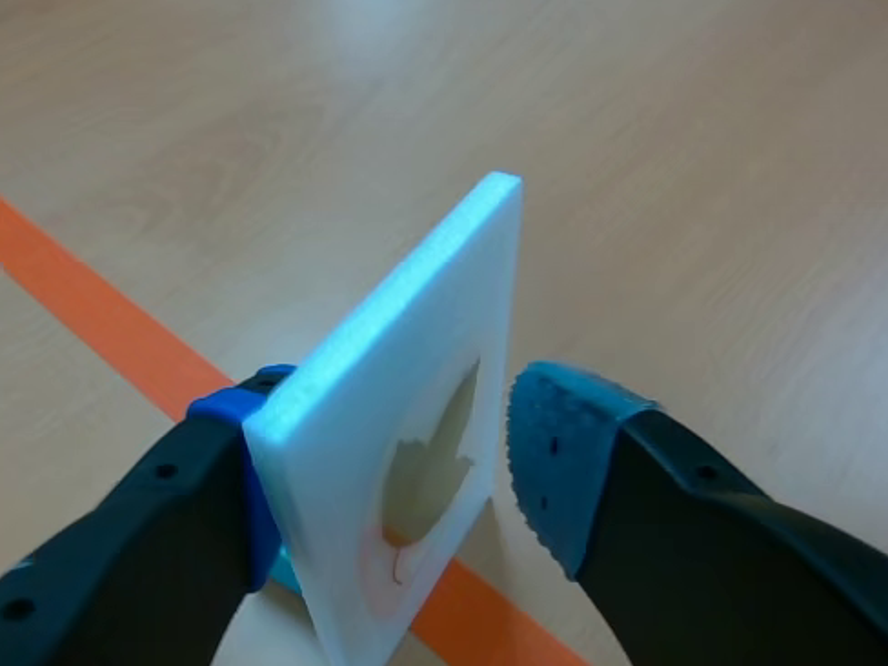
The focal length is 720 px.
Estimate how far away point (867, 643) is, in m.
0.069
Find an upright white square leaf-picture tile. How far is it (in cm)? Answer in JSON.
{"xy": [399, 304], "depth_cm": 10.6}
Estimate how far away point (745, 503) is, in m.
0.088
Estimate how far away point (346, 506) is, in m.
0.114
